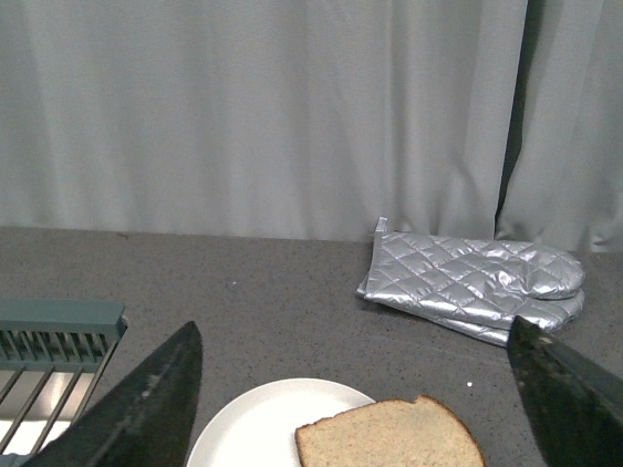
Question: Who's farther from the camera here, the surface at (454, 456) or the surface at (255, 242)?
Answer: the surface at (255, 242)

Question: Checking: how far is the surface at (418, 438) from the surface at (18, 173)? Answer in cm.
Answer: 62.8cm

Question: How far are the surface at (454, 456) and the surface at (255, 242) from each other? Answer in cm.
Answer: 39.4cm

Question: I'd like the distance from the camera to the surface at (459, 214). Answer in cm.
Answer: 62.3cm

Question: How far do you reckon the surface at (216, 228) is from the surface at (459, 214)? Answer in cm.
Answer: 35.1cm

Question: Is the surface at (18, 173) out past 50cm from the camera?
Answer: yes

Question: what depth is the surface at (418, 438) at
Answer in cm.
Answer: 35.5cm

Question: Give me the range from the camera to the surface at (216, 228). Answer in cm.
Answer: 65.5cm

